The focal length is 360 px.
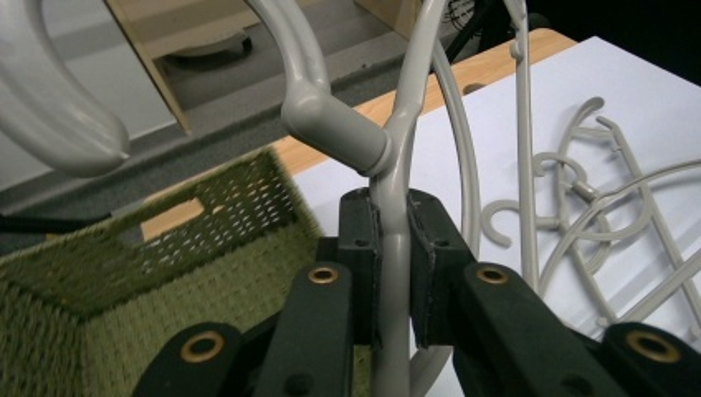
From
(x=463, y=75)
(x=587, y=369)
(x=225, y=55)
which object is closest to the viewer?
(x=587, y=369)

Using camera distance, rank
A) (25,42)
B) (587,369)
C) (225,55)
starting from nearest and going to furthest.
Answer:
(587,369), (25,42), (225,55)

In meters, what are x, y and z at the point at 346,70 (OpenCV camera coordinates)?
(-0.013, -0.574, 1.612)

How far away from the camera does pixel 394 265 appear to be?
9.4 centimetres

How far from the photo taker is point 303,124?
0.080 meters

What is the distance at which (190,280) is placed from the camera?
0.389 m

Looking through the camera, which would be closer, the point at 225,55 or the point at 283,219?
the point at 283,219

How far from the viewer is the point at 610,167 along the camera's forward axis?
0.449 meters

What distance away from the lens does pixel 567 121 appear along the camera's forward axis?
504 millimetres

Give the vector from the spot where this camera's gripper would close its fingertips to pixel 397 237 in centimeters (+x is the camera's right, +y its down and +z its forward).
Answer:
(0.2, 0.4, -1.6)

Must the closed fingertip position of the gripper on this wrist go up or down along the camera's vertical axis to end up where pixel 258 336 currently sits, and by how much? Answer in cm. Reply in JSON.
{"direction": "down", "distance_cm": 2.0}

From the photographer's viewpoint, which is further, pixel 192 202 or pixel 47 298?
pixel 192 202

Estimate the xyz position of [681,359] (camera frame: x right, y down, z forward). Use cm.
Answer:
(5.1, 2.5, 5.4)

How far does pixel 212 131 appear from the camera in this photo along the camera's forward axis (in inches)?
56.28

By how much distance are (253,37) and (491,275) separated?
203.0 cm

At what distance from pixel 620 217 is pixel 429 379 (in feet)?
1.384

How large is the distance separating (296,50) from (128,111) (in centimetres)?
144.9

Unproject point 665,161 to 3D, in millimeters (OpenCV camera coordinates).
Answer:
(399, -46, 448)

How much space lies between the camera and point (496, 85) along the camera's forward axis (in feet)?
1.851

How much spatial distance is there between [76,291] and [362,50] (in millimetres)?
1606

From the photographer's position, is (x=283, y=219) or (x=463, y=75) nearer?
(x=283, y=219)

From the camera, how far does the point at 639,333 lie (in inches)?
2.36

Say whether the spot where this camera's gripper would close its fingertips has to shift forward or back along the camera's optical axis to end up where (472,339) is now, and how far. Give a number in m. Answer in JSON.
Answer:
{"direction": "back", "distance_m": 0.041}

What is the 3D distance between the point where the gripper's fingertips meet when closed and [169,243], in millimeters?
319

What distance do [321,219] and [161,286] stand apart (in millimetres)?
190

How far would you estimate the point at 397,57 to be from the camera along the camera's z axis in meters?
1.649

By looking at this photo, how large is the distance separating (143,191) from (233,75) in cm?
70.0
